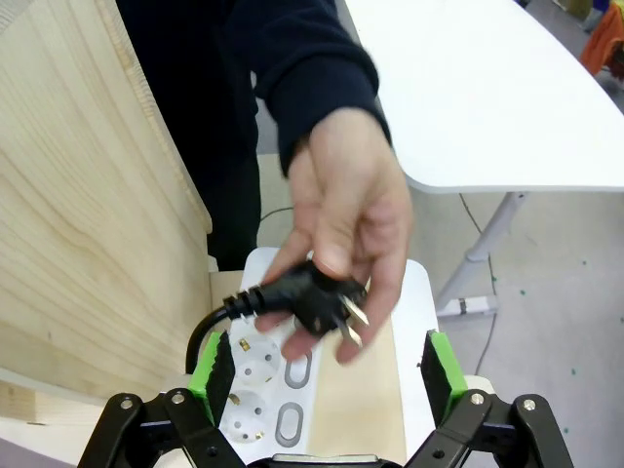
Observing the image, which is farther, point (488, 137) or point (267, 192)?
point (267, 192)

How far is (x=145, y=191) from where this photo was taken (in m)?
0.207

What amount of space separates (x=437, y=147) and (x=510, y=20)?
2.312ft

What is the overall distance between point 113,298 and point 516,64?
832 mm

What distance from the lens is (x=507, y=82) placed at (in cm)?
57.7

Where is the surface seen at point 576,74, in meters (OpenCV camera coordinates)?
(0.655, -0.416, 0.626)

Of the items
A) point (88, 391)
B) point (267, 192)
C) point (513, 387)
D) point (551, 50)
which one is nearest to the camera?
point (88, 391)

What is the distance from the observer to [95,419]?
0.235 m

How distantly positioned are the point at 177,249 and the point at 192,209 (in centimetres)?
6.8

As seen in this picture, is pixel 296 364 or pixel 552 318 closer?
pixel 296 364

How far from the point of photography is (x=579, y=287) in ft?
4.126

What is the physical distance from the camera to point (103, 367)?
124mm

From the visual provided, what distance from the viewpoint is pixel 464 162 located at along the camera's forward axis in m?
0.458

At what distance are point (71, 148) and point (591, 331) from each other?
5.629 ft

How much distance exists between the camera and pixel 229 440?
21.1cm

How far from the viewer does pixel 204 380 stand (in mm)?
105

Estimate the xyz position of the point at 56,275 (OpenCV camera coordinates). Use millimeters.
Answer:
(-93, 12, 104)
